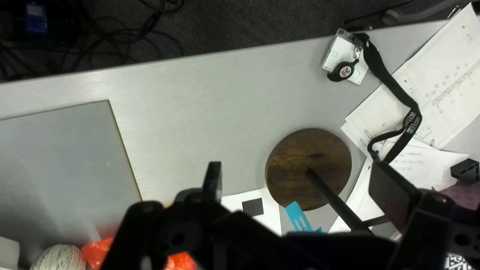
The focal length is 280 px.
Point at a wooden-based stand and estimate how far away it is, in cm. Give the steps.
Pixel: (300, 161)
Opposite edges: (273, 197), (342, 140)
Apparent span = sqrt((342 - 273)^2 + (197 - 140)^2) = 89 px
Real span: about 16.7 cm
Depth = focal length * real span / apparent span = 280 * 16.7 / 89 = 52.5 cm
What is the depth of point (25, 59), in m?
1.192
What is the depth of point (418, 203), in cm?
11.4
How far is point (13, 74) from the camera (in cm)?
120.1
